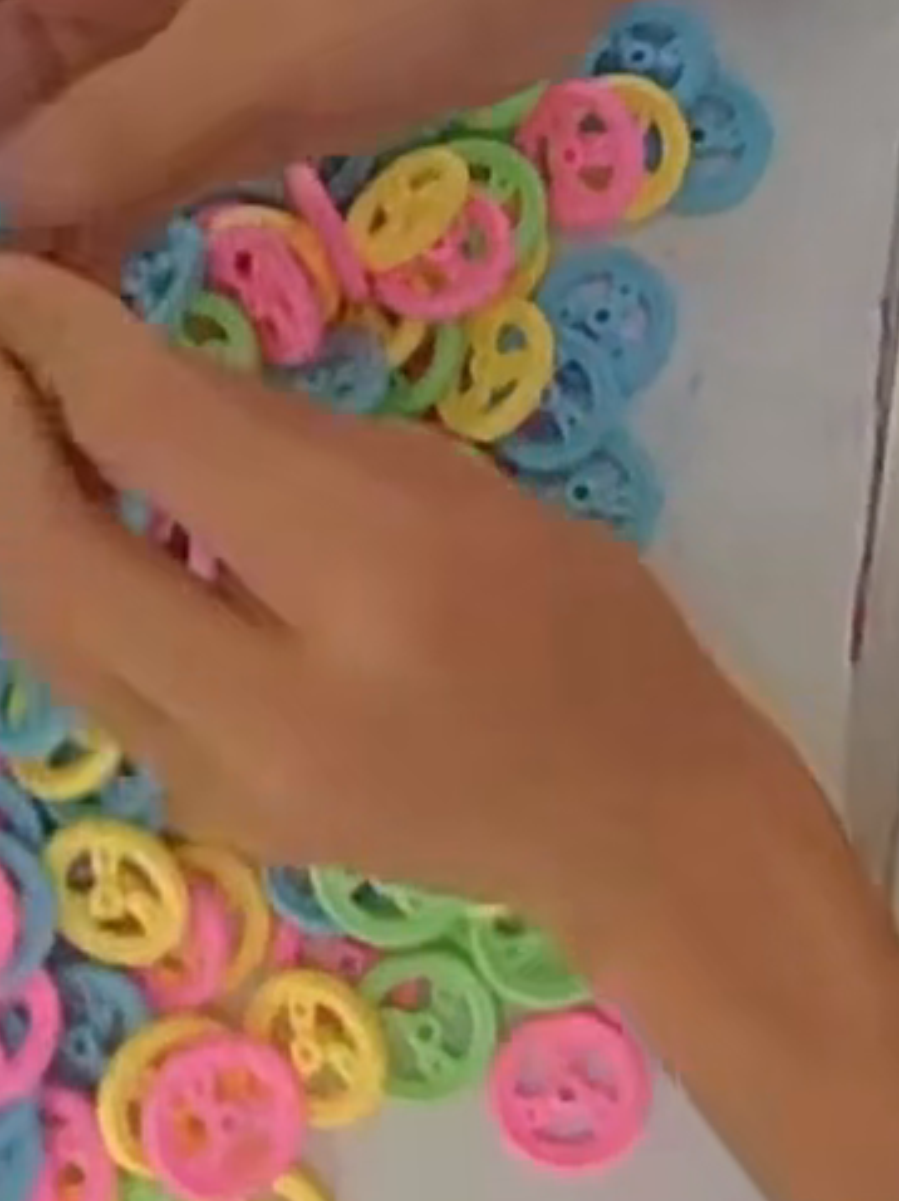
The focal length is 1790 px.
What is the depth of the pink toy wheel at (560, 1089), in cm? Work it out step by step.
Opposite edges: (570, 1009), (570, 1172)
True size ~ 3.1 cm
Apparent size = 1172 - 1009 = 163 px
Depth = focal length * true size / apparent size = 1790 * 3.1 / 163 = 34.0 cm
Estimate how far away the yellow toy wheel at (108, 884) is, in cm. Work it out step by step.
Opposite edges: (117, 820), (118, 967)
True size ~ 2.8 cm
Apparent size = sqrt((118 - 117)**2 + (967 - 820)**2) = 147 px
Depth = focal length * true size / apparent size = 1790 * 2.8 / 147 = 34.1 cm
